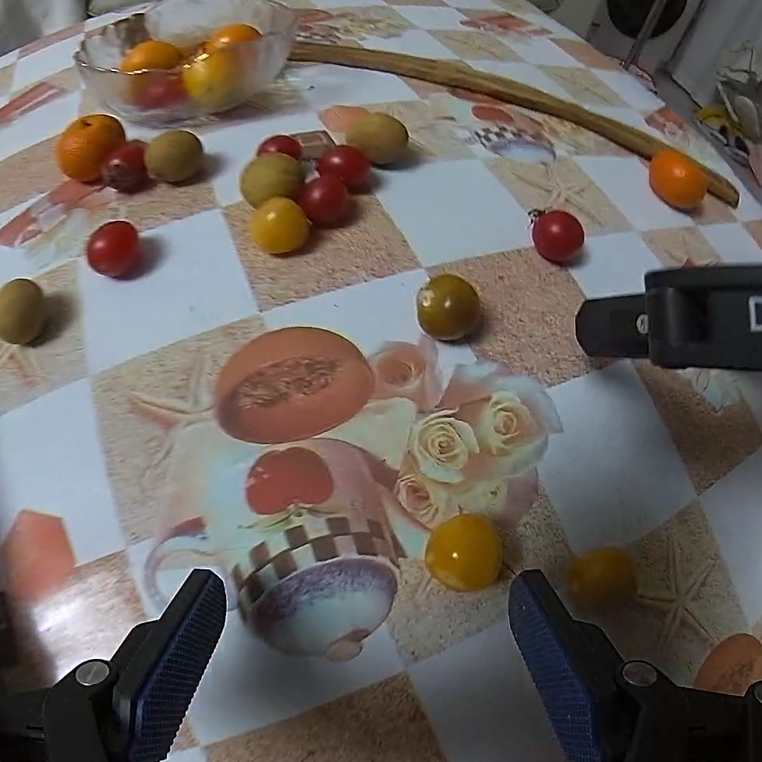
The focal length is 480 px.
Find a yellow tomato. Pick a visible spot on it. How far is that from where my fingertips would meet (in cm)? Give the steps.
Where the fingertips would meet: at (366, 574), depth ≈ 13.1 cm
Yellow tomato: at (462, 553), depth ≈ 12.6 cm
Ahead = object depth - fingertip depth = 12.6 - 13.1 = -0.5 cm
Right of the fingertips ≈ 2.6 cm
Down from the fingertips ≈ -0.7 cm
Straight-line distance = sqrt(ahead^2 + right^2 + down^2) = sqrt((-0.5)^2 + 2.6^2 + (-0.7)^2) = 2.7 cm
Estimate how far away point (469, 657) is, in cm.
13.2
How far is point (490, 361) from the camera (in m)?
0.167
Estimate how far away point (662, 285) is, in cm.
7.4
